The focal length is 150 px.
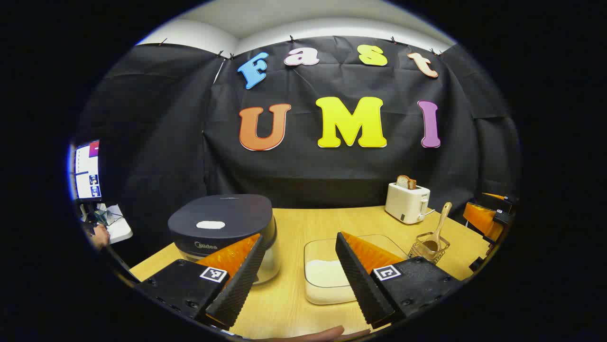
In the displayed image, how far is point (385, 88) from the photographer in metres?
0.56

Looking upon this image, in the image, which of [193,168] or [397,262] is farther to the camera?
[193,168]

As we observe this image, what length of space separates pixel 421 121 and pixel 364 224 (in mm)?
608

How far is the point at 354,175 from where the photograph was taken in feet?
2.17

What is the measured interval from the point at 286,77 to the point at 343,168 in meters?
0.67

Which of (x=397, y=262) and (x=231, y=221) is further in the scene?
(x=231, y=221)

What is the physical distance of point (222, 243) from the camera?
0.16m

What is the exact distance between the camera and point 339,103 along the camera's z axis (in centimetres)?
63.5

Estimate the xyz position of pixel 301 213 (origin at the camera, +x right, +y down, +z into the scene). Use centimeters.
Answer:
(-0.2, 21.8, 68.1)

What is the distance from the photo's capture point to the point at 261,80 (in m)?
0.74

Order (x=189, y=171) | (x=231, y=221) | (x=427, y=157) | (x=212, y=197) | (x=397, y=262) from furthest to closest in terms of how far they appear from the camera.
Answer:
(x=189, y=171) > (x=427, y=157) > (x=212, y=197) > (x=231, y=221) > (x=397, y=262)

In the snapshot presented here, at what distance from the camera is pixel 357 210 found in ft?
2.24

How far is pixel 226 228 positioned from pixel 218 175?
2.341ft

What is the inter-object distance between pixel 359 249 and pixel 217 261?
0.369 feet

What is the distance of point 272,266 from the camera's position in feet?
0.79

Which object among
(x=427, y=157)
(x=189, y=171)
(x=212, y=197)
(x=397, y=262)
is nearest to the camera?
(x=397, y=262)

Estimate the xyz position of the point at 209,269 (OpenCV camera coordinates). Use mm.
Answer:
(-58, 69, 61)

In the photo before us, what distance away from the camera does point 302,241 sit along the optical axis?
42.8cm

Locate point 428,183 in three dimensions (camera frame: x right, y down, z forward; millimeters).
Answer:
(641, 66, 561)

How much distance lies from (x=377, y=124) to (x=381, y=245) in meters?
0.56

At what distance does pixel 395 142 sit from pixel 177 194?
1.21 metres

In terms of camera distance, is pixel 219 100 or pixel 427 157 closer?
pixel 427 157

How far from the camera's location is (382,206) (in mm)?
682
